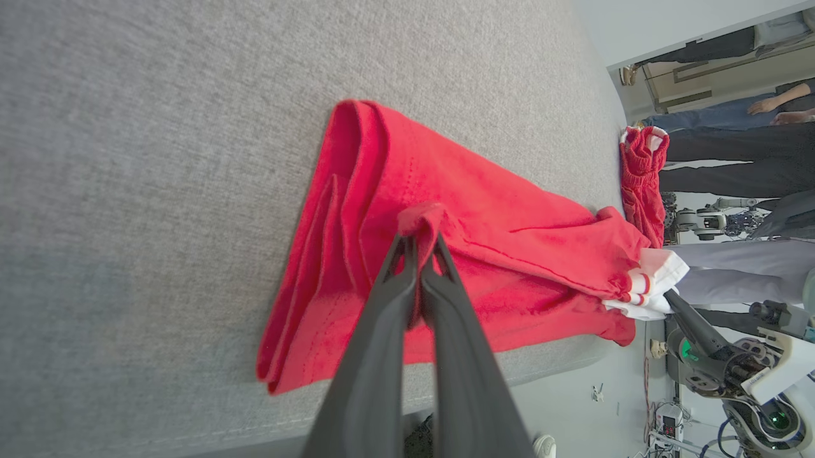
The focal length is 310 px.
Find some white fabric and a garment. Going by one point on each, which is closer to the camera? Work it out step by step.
White fabric: at (660, 271), depth ≈ 27.4 cm
Garment: at (711, 179), depth ≈ 133.8 cm
Comparison: 27.4 < 133.8
Answer: white fabric
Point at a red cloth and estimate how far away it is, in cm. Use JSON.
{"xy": [544, 256], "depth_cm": 20.6}
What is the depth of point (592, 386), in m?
1.133
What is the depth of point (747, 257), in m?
1.350
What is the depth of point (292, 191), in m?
0.109
